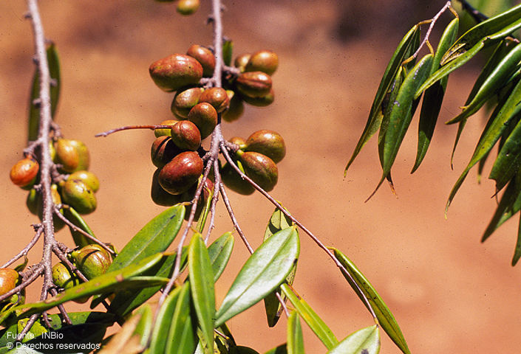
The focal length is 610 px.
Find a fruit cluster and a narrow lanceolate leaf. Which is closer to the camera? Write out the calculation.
Fruit cluster: pixel (64, 181), depth ≈ 22.2 cm
Narrow lanceolate leaf: pixel (433, 96), depth ≈ 18.0 cm
Compare the depths: 18.0 < 22.2
Answer: narrow lanceolate leaf
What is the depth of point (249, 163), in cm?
18.8
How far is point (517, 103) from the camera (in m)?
0.167
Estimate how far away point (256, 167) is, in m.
0.187
